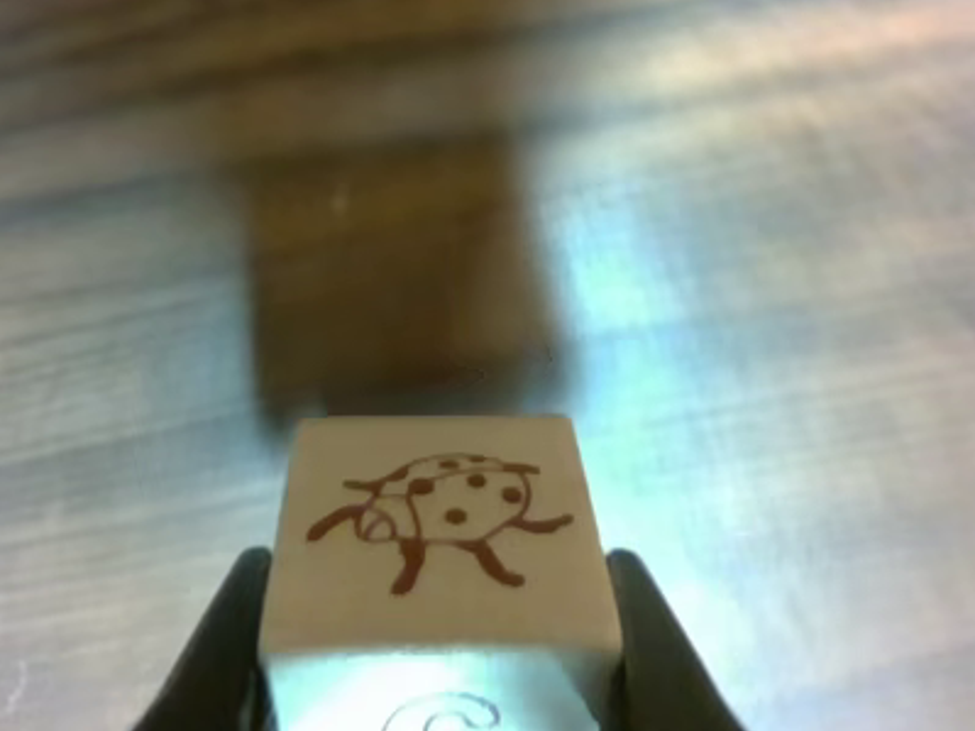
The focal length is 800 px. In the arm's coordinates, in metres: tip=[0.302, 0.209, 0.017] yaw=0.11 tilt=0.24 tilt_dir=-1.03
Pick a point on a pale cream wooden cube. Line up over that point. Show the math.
Pale cream wooden cube: pixel (441, 614)
Going straight down, the gripper lands at: (421, 460)
Gap right in the image ≈ -0.002 m
Gap up in the image ≈ 0.020 m (measured in the arm's xy plane; from this camera angle, the point appears below the landing spot)
Image right, in the arm's axes = (cos(yaw), sin(yaw)) = (cos(0.11), sin(0.11)) = (0.994, 0.110)
Image up, in the arm's axes = (-sin(yaw), cos(yaw)) = (-0.110, 0.994)
Move = gap right × image right + gap up × image up = -0.002 × (0.994, 0.110) + 0.020 × (-0.110, 0.994) = (-0.004, 0.020) m
Target = tip + move = (0.302, 0.209) + (-0.004, 0.020) = (0.298, 0.229) m
Length of the move = √((-0.004)² + 0.020²) = 0.02040 m
Lined up before the move (within 0.02 m)? 0.02040 ≥ 0.02, so no
